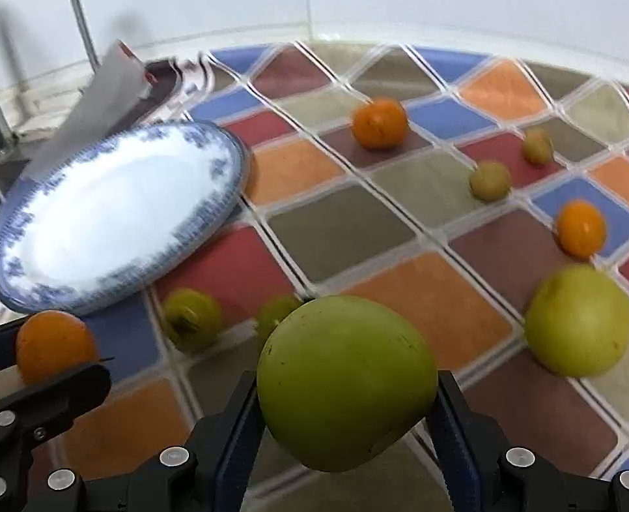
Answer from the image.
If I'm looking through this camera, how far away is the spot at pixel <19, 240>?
25.9 cm
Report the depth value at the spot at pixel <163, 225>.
25.0 cm
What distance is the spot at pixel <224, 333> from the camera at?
19.2 cm
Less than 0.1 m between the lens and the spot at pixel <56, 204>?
No
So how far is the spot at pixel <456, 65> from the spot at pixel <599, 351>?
30.9 cm
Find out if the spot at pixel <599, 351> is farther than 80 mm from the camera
Yes
